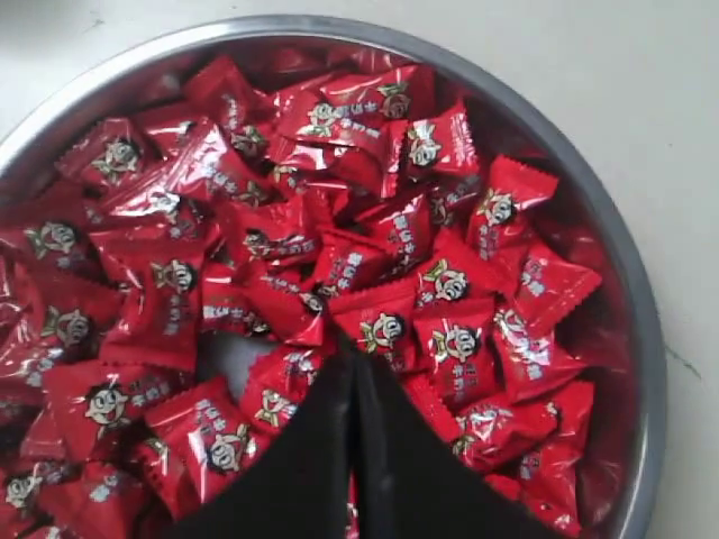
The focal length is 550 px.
So how far away from us is the steel bowl at x=647, y=336 in this picture in centimeters? Digits only. 16.9
Depth to point x=502, y=418, please. I need it in centimeters. Digits only. 18.1
Which is the far one, point x=688, y=52 or point x=567, y=382? point x=688, y=52
Checking: how far is point x=535, y=24 from my camera right now in centimeters? Digits only. 23.3
